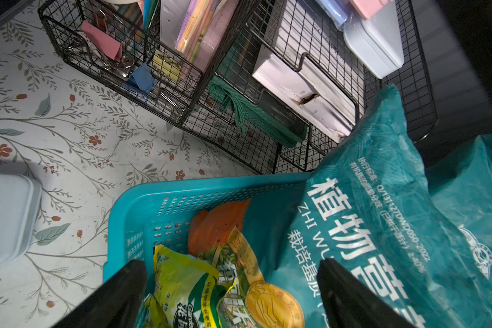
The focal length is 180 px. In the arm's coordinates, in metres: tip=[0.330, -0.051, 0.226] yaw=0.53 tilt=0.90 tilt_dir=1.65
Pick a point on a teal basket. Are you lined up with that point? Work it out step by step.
Teal basket: at (194, 184)
Spot straight below the gripper: (161, 241)
Offset right in the picture ~ 0.013 m
Offset up in the picture ~ 0.061 m
Picture right, in the arm's axes = (cos(yaw), sin(yaw)) = (cos(0.53), sin(0.53)) = (0.863, 0.506)
Picture up, in the arm's axes = (-sin(yaw), cos(yaw)) = (-0.506, 0.863)
Move = offset right * picture right + offset up * picture up = 0.013 * (0.863, 0.506) + 0.061 * (-0.506, 0.863) = (-0.020, 0.059) m
Goal = tip + move = (0.330, -0.051) + (-0.020, 0.059) = (0.310, 0.008) m
Distance to move = sqrt((-0.020)**2 + 0.059**2) = 0.062 m
Lined up (within 0.02 m)? 0.062 >= 0.02, so no
